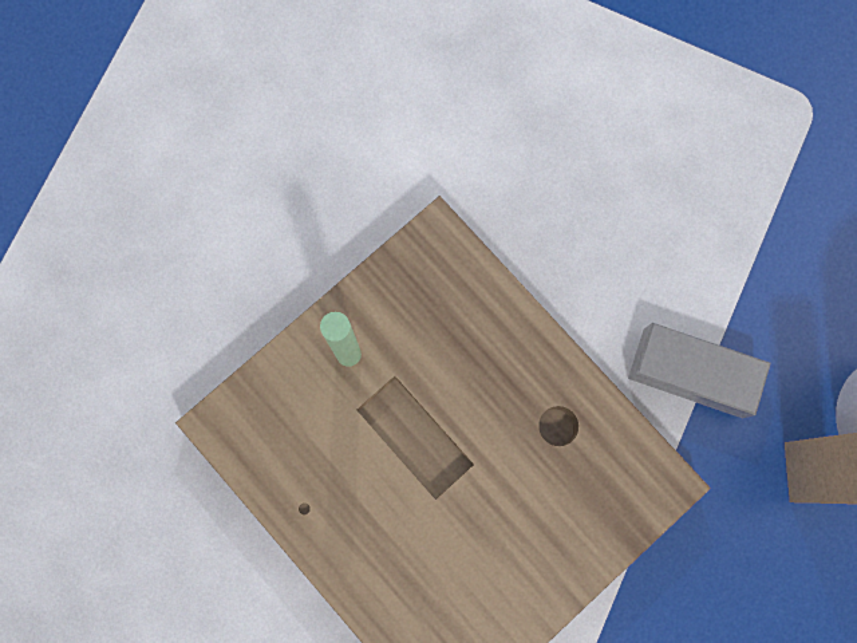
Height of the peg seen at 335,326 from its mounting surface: 7 centimetres
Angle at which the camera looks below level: 80°
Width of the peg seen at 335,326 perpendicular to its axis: 1 centimetre
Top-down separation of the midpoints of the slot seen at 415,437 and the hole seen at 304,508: 5 centimetres
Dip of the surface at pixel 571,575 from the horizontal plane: 0°
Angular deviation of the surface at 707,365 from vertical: 90°
